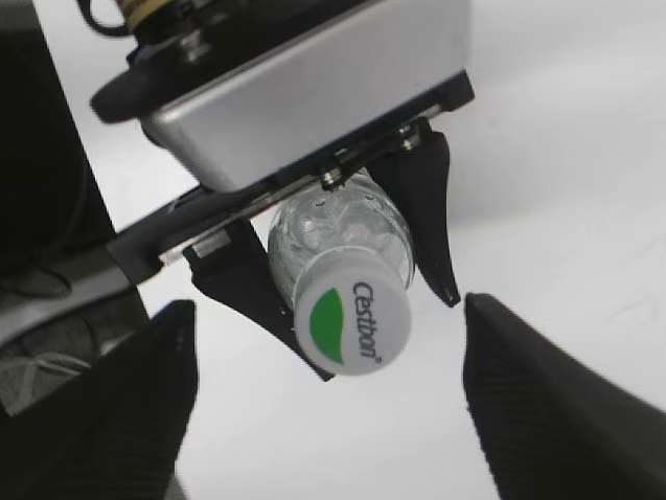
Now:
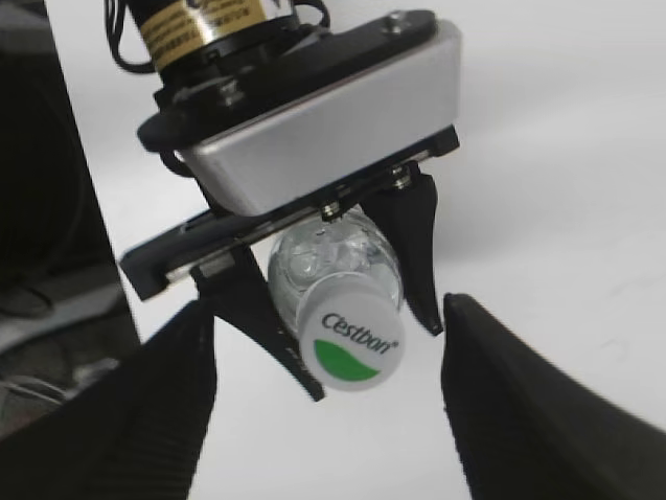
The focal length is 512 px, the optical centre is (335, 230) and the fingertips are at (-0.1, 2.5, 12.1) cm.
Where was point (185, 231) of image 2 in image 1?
[174, 209]
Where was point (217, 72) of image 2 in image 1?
[191, 26]
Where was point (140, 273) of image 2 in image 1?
[129, 257]
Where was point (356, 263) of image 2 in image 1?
[360, 234]
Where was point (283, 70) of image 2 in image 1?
[256, 13]
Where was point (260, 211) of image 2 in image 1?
[239, 186]
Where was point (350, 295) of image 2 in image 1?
[351, 271]
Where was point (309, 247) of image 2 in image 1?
[309, 219]
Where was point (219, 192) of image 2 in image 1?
[190, 166]
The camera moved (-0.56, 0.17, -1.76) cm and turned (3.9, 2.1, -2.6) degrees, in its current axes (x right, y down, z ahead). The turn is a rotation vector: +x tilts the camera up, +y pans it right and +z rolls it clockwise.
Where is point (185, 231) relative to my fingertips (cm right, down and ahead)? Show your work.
Same point in image 1: (174, 209)
Lens distortion: small
Corrected for the turn = (174, 209) rotated by (-3.9, -2.1, 2.6) degrees = (154, 236)
Shift in x = 154 − 185 = -31 px
Pixels from centre = 154 − 335 = -181 px
Depth = (focal length × move right − pixels from centre × move ahead) / shift = (512 × (-0.56) − (-181) × (-1.76)) / (-31) = (-286.72 − 318.56) / (-31) = -605.28 / (-31) = 19.5 cm
Right of the camera = (x − centre x) × depth / focal length = (185 − 335) × 19.5 / 512 = -5.7 cm
Down from the camera = (y − centre y) × depth / focal length = (231 − 230) × 19.5 / 512 = 0.0 cm
From the fingertips = (right, down, depth) − fingertips = (-5.7, 0.0, 19.5) − (-0.1, 2.5, 12.1) = (-5.6, -2.5, 7.4) cm
Would closing now pinch that exact spot? no
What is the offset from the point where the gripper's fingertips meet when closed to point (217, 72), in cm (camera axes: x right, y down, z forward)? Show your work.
Same point in image 1: (191, 26)
Lens distortion: small
Corrected for the turn = (191, 26) rotated by (-3.9, -2.1, 2.6) degrees = (183, 57)
Shift in x = 183 − 217 = -34 px
Pixels from centre = 183 − 335 = -152 px
Depth = (focal length × move right − pixels from centre × move ahead) / shift = (512 × (-0.56) − (-152) × (-1.76)) / (-34) = (-286.72 − 267.52) / (-34) = -554.24 / (-34) = 16.3 cm
Right of the camera = (x − centre x) × depth / focal length = (217 − 335) × 16.3 / 512 = -3.8 cm
Down from the camera = (y − centre y) × depth / focal length = (72 − 230) × 16.3 / 512 = -5.0 cm
From the fingertips = (right, down, depth) − fingertips = (-3.8, -5.0, 16.3) − (-0.1, 2.5, 12.1) = (-3.7, -7.5, 4.2) cm
Would closing now pinch that exact spot? no
